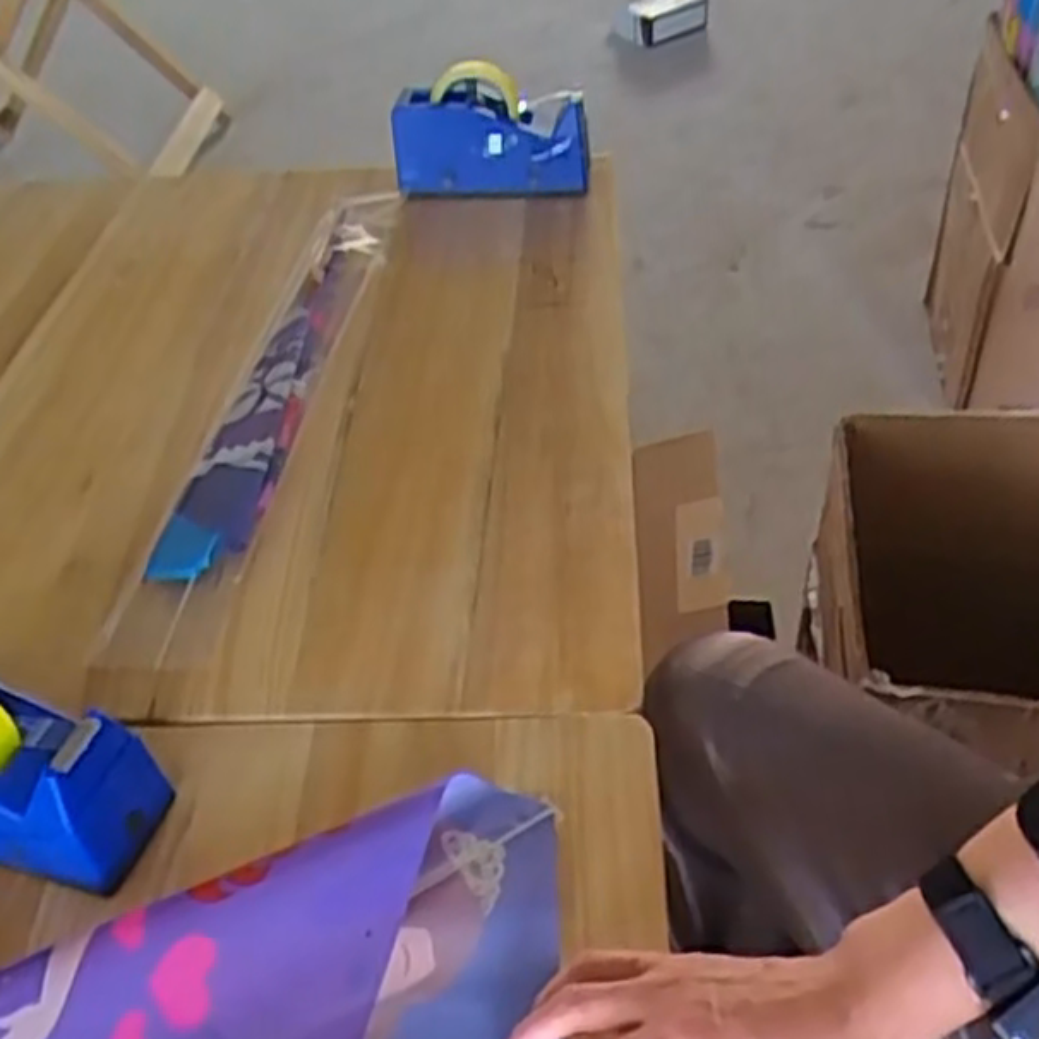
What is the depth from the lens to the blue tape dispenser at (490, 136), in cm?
113.7
